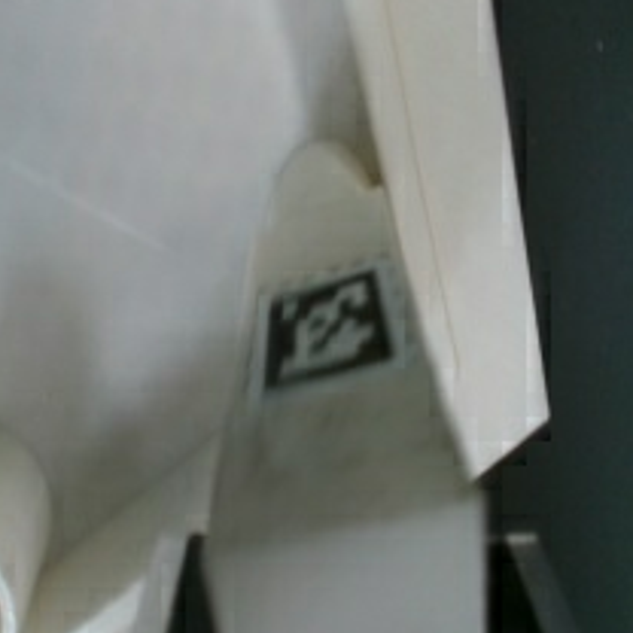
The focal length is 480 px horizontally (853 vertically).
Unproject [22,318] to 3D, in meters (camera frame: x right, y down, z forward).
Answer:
(-0.086, 0.000, 0.141)

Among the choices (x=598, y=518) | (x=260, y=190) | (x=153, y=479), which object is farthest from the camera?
(x=598, y=518)

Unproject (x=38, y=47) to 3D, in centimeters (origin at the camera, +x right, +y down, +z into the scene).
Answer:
(-7.2, -3.9, 12.3)

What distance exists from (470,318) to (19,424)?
13.5cm

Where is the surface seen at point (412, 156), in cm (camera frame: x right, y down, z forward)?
(2.2, -2.1, 11.2)

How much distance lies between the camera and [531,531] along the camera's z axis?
0.179 metres

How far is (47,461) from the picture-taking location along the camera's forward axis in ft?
0.503

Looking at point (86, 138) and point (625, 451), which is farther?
point (625, 451)

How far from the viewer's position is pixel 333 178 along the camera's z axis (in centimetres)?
12.2

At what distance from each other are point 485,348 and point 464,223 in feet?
0.069

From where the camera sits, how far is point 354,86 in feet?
0.433

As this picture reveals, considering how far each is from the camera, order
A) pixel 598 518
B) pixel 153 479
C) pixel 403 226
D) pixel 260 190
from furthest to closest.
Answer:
1. pixel 598 518
2. pixel 153 479
3. pixel 260 190
4. pixel 403 226

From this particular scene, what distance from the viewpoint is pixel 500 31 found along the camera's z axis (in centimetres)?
13.4

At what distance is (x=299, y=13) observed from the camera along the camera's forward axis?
12.6cm

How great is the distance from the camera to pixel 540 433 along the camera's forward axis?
0.169m

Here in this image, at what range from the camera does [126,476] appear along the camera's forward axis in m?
0.157

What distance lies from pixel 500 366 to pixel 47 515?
14.1 cm

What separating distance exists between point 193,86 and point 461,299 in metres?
0.077

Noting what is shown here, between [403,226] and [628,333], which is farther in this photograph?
[628,333]

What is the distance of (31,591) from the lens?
5.89 inches

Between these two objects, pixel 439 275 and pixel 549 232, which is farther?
pixel 549 232

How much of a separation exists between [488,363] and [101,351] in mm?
112

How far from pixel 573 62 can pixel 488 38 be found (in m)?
0.048
